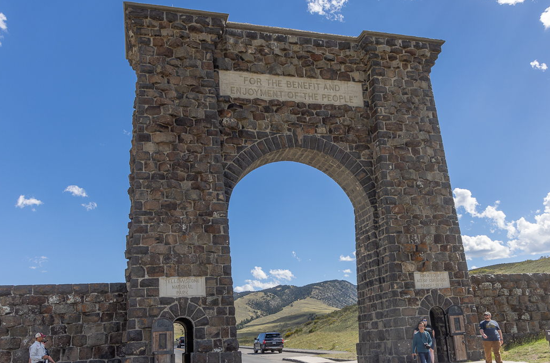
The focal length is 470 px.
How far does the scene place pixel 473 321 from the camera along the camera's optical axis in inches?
529

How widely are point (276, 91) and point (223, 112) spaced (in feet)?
5.79

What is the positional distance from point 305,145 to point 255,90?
223 centimetres

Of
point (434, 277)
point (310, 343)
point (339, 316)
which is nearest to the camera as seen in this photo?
point (434, 277)

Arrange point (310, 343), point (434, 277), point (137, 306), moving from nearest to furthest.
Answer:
point (137, 306)
point (434, 277)
point (310, 343)

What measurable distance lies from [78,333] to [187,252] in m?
3.21

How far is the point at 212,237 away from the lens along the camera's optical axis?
12.2 meters

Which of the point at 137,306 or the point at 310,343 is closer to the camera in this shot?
the point at 137,306

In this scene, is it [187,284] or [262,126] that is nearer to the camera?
[187,284]

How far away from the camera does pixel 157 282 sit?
1146 centimetres

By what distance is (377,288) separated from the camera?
45.7 feet

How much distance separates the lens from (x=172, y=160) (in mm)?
12456

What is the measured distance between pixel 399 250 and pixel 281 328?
191ft

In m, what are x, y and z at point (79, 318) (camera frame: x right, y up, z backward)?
(-4.76, -3.33, -11.35)

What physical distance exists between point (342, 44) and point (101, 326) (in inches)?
428

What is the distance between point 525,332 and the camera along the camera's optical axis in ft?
49.4

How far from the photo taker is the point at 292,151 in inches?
565

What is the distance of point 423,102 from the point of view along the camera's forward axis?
15295 mm

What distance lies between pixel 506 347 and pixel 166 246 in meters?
10.9

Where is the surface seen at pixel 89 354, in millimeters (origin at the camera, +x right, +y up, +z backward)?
(-4462, -4145, -11193)

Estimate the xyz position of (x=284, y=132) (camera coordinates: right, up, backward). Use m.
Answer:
(0.28, 1.46, -13.96)

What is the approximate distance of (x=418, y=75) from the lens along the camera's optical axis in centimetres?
1551

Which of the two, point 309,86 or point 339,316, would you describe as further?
point 339,316
